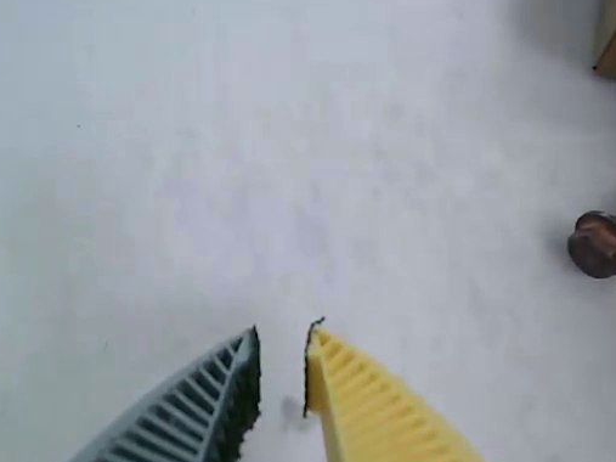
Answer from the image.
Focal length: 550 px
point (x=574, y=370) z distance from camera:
16 cm
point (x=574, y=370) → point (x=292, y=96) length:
13 cm
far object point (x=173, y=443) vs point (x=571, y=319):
point (x=571, y=319)
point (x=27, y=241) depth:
19 cm
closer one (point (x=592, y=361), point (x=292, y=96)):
point (x=592, y=361)
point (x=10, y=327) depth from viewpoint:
17 cm
